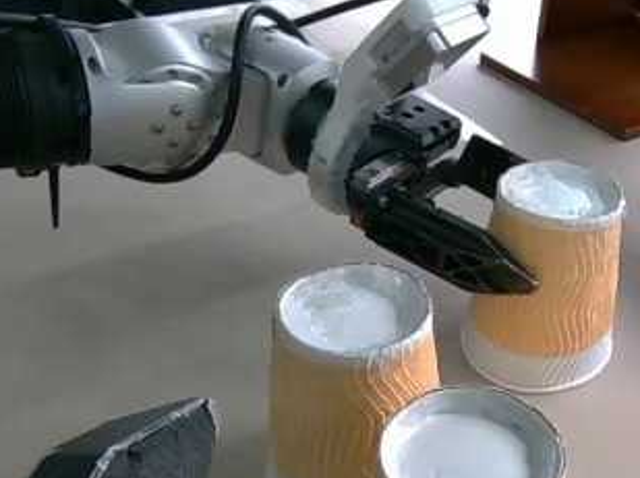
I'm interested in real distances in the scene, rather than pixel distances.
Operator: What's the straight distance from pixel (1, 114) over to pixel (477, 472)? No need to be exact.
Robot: Approximately 0.24 metres.
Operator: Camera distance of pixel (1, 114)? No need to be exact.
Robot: Approximately 0.35 metres.
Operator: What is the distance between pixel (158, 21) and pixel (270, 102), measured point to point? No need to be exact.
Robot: Approximately 0.06 metres.
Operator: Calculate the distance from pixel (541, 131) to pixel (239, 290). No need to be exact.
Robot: Approximately 0.27 metres.
